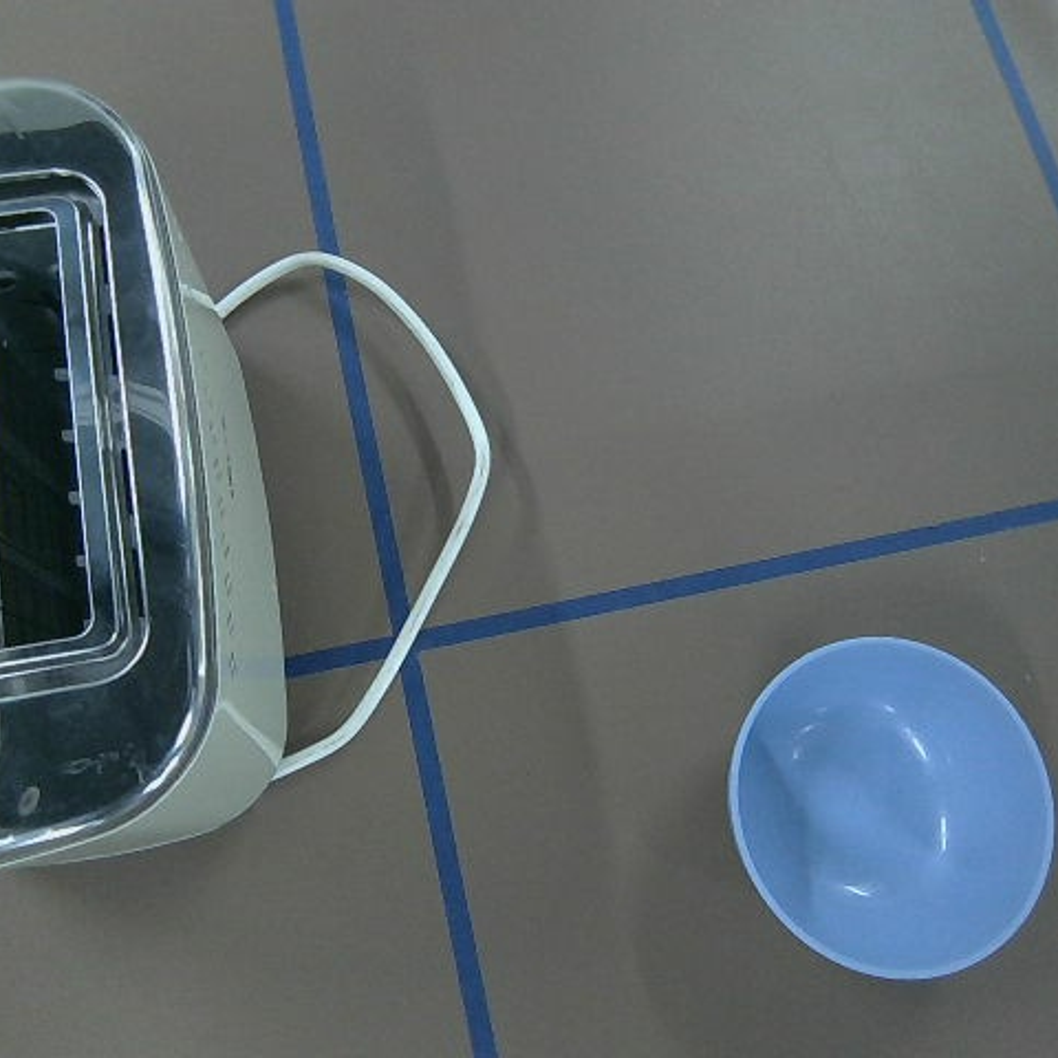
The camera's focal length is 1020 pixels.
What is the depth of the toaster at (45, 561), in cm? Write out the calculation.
Physical size ≈ 24.5 cm
Opposite edges: (45, 84), (45, 860)
Size in the image = 860 − 84 = 776 px
Depth = focal length × physical size / size in the image = 1020 × 24.5 / 776 = 32.2 cm
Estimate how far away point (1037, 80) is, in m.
0.585
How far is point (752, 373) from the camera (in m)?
0.527
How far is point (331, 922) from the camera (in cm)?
44.8
